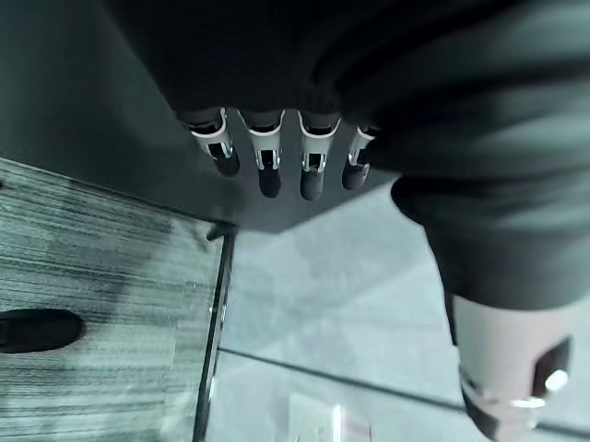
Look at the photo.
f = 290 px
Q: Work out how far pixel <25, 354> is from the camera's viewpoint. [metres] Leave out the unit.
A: 0.506
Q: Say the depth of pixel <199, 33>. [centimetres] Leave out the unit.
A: 6.3
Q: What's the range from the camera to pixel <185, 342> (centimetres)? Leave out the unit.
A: 67.7
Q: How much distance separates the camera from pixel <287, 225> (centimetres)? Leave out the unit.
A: 54.4
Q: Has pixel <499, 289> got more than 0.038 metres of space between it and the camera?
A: Yes
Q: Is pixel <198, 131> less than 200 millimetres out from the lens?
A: Yes
